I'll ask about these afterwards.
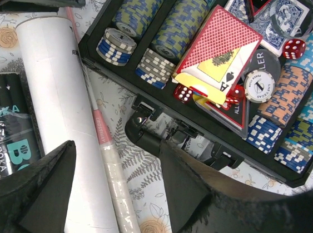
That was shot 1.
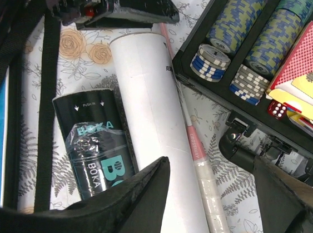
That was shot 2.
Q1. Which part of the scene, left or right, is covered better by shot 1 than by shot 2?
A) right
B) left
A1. A)

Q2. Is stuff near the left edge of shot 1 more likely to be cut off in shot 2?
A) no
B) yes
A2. A)

